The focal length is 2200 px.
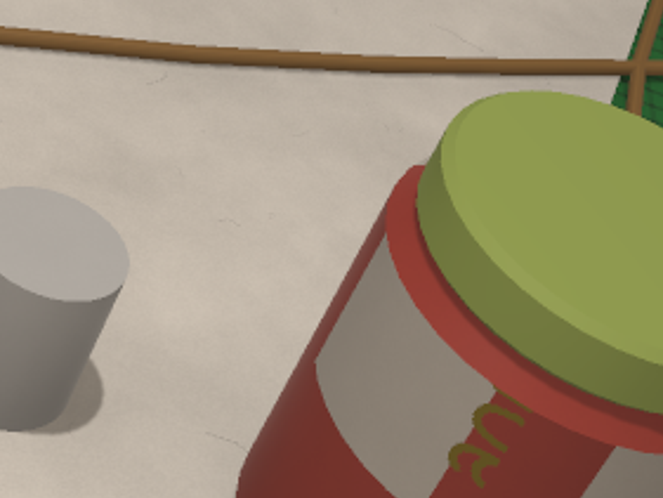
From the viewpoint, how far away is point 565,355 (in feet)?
1.288

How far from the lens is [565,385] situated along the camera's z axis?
398mm

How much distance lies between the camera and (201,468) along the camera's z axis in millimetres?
478

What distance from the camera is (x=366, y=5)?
654 millimetres

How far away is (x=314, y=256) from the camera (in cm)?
55.1

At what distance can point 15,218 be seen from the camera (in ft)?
1.486

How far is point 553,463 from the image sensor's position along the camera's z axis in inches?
15.83

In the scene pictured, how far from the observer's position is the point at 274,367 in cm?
51.3

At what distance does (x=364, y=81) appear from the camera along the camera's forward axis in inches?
24.49
